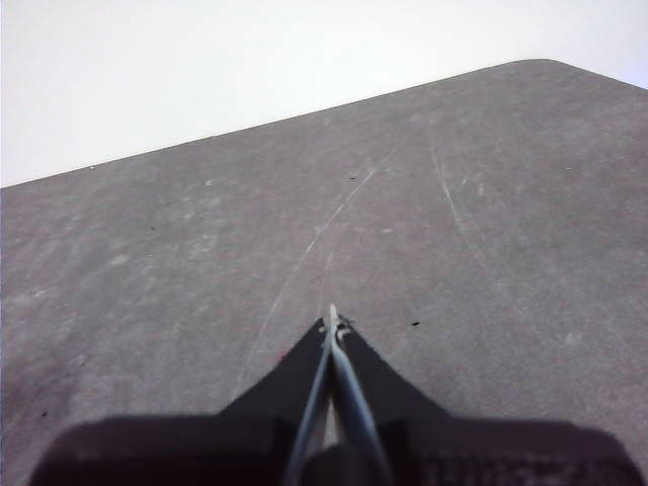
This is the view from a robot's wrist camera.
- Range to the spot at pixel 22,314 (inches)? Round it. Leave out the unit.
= 16
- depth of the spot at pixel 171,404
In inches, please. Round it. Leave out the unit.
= 11
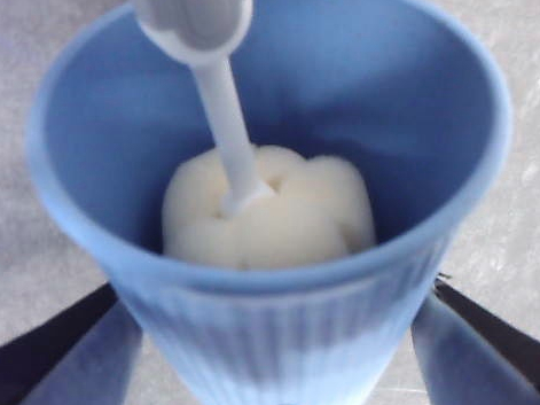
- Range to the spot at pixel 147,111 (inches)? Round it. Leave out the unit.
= 4
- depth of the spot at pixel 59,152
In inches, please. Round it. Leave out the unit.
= 3
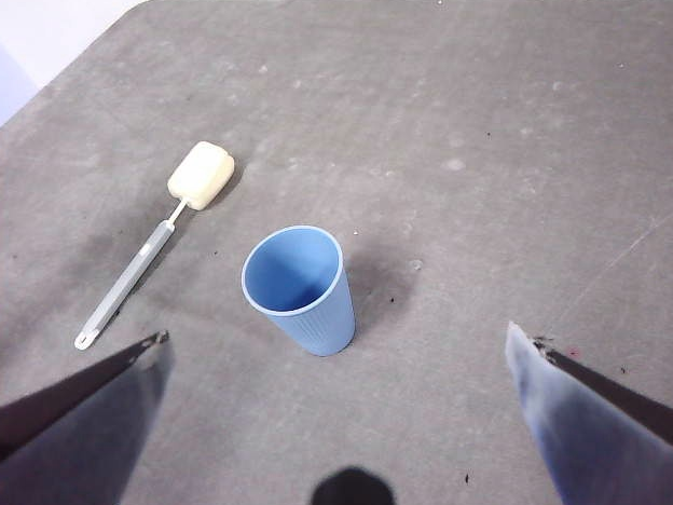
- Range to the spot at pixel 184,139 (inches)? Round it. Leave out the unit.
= 27
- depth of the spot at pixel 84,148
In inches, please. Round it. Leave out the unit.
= 29
